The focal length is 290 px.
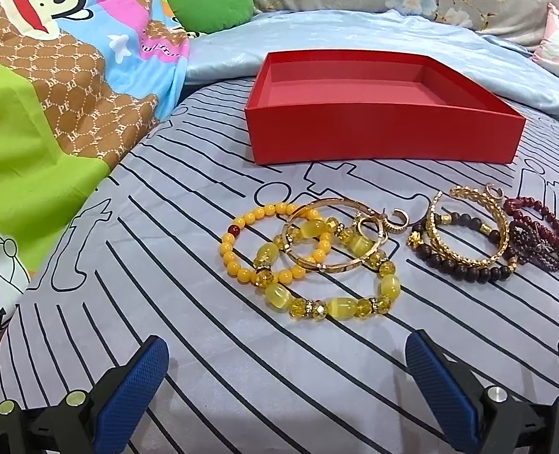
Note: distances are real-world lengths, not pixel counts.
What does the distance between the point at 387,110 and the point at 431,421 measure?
7.62 inches

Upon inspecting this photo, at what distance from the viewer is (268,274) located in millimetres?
144

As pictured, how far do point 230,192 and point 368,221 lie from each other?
99 millimetres

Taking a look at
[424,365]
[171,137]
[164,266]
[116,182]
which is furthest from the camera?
[171,137]

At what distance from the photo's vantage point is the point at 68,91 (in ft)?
0.827

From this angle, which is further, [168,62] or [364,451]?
[168,62]

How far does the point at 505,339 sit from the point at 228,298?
0.487 feet

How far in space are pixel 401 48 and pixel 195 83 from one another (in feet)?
1.226

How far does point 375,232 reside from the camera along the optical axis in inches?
6.71

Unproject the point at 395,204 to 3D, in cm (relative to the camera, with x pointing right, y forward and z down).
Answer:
(7.7, 18.4, -1.6)

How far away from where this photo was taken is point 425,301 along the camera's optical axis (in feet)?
0.435

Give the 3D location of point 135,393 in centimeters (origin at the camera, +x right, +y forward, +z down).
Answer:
(-4.8, 7.7, 5.4)

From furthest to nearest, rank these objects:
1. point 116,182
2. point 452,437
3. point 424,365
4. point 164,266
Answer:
1. point 116,182
2. point 164,266
3. point 424,365
4. point 452,437

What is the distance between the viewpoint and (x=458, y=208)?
17.5cm

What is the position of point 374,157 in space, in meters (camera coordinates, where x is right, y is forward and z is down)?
(0.075, 0.221, -0.056)

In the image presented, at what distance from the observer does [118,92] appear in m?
0.355

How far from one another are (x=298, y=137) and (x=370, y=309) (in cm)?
13.6

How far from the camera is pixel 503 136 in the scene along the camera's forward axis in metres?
0.189

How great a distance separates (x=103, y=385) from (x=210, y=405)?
0.054 m

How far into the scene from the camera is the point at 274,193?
8.02 inches

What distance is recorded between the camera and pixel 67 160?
259mm

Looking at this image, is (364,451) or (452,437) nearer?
(452,437)
